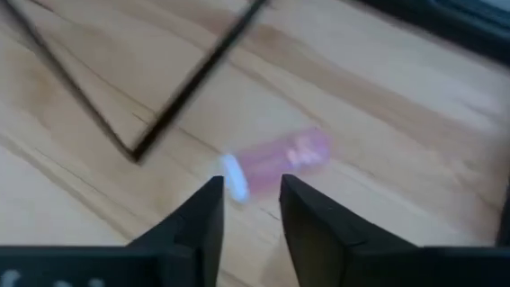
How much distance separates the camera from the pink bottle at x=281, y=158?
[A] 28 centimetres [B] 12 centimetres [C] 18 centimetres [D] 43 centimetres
C

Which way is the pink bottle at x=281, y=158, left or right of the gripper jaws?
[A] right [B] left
A

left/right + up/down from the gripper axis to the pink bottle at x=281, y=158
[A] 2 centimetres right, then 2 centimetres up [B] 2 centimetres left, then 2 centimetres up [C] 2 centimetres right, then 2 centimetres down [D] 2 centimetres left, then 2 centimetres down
C

